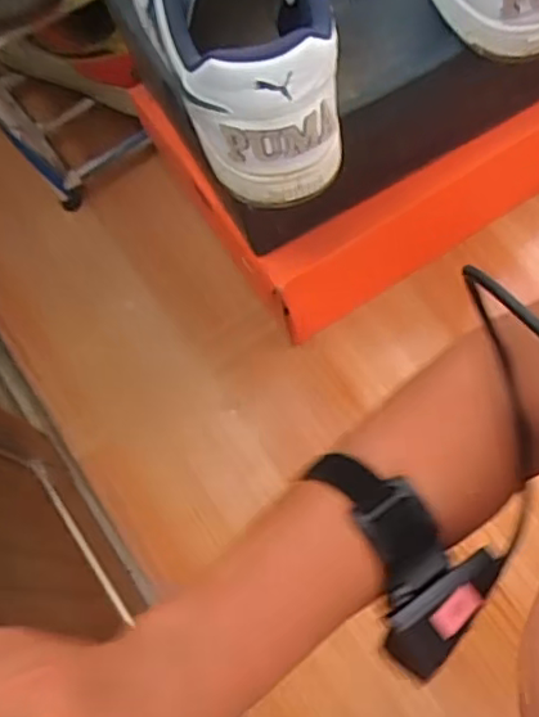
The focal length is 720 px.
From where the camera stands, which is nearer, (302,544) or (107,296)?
(302,544)

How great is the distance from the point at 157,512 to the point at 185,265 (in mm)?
245

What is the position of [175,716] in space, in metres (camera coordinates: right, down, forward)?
(-0.035, 0.135, 0.270)

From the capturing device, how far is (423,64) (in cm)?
48.5

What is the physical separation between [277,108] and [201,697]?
0.932 ft

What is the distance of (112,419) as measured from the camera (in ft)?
2.280

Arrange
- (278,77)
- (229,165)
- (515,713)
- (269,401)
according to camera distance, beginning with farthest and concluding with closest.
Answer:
(269,401) → (515,713) → (229,165) → (278,77)

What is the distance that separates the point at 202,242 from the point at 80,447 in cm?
23.0

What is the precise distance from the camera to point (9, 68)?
820mm

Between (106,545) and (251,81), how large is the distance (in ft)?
1.346

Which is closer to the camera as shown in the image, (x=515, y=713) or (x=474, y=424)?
(x=474, y=424)

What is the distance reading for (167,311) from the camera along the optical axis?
2.392 ft

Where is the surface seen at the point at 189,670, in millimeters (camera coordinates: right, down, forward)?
(-31, 125, 286)

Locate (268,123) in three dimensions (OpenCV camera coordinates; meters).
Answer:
(0.001, -0.123, 0.390)

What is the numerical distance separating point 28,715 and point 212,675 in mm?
84

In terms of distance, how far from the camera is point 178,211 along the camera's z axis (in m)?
0.746

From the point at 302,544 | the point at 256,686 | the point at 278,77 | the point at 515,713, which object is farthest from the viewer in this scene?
the point at 515,713

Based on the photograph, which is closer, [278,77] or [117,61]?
[278,77]

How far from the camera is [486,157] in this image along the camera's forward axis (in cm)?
57.8

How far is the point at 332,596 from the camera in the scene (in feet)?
1.033

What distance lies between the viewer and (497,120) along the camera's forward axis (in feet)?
1.903

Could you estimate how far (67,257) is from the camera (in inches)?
30.55

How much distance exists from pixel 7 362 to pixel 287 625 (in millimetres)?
503
